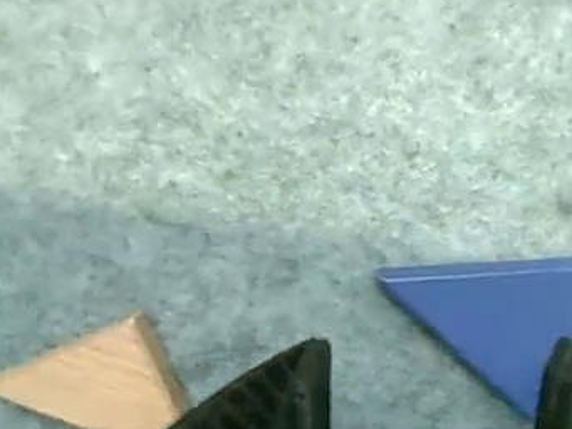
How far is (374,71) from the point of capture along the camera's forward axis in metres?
0.151

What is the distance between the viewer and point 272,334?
0.520 feet

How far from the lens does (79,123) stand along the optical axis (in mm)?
158

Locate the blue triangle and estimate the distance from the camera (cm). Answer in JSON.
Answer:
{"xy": [547, 300], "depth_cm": 14.3}

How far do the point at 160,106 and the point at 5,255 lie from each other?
4.4 cm

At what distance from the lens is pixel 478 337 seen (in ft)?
0.474

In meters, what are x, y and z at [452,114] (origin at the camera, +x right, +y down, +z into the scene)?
(0.033, -0.020, 0.150)

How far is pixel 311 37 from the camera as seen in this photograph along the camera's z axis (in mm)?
152

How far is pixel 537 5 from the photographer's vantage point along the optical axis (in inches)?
5.76

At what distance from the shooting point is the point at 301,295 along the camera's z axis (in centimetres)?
15.7

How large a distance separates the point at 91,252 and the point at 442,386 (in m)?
0.077

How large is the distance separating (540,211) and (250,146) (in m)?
0.061

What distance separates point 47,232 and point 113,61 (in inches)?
1.46

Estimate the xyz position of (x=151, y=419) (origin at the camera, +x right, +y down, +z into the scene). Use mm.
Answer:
(-26, 40, 153)

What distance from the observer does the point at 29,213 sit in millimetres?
161
